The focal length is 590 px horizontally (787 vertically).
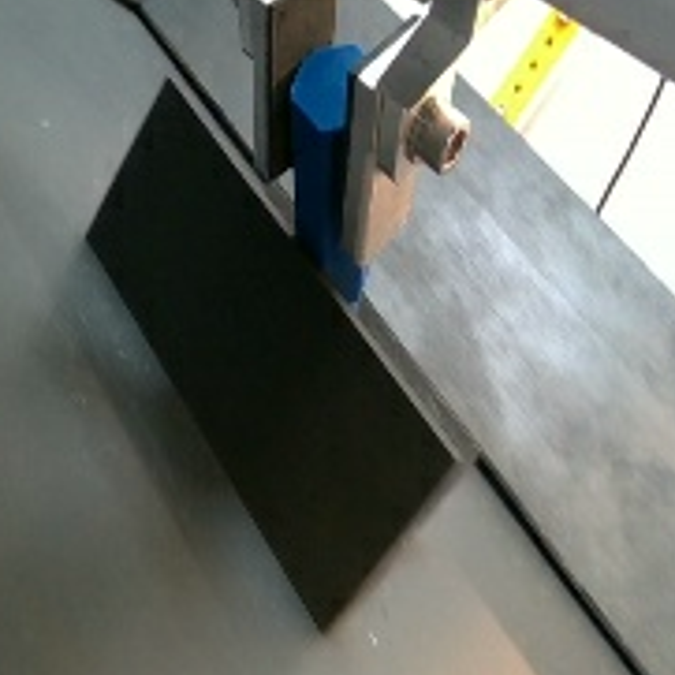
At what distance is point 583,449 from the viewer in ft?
1.238

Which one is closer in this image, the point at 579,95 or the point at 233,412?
the point at 233,412

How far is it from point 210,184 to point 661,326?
0.374 m

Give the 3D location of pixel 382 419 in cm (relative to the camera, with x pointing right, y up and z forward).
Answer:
(1.1, -1.5, 14.6)

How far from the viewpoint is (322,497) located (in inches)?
5.95

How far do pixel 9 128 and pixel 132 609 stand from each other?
0.144 metres

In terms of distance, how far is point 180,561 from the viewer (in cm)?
12.8

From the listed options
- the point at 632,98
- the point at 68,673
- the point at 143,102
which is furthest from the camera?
the point at 632,98

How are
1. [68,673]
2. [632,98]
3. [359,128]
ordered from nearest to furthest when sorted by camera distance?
[68,673]
[359,128]
[632,98]

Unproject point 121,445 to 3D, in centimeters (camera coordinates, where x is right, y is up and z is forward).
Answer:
(-5.2, -1.9, 13.6)

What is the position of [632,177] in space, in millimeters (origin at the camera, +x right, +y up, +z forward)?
(263, 108, 538)

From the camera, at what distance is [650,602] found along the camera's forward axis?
13.61 inches

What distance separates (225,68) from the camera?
46.5cm

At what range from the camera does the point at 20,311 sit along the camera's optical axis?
0.453 ft

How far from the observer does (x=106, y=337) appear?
0.158 meters

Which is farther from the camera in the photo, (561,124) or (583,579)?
(561,124)

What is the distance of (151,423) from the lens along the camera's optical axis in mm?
151

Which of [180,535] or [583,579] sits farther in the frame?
[583,579]

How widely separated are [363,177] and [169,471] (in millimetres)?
73

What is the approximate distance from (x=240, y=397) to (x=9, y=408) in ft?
0.199

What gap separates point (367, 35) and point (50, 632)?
18.91 inches

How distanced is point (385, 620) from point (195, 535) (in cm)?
6.9

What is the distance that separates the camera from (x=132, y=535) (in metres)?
0.122
